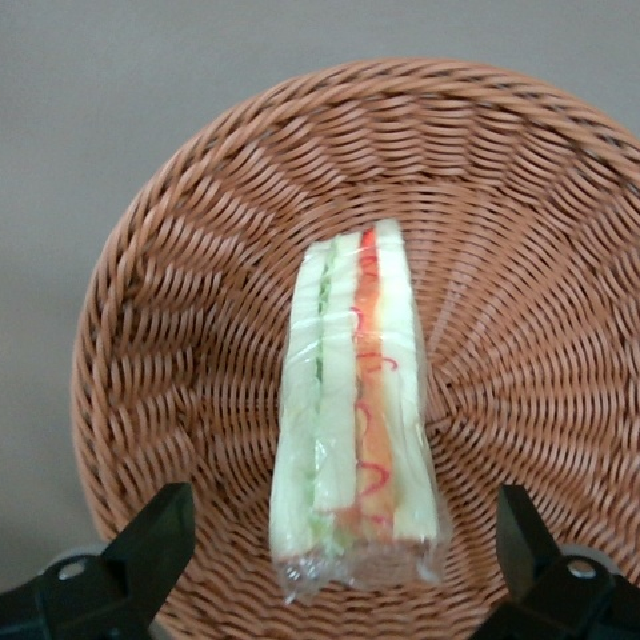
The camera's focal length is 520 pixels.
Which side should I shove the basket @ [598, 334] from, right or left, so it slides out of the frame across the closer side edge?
Left
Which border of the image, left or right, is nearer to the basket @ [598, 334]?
Right
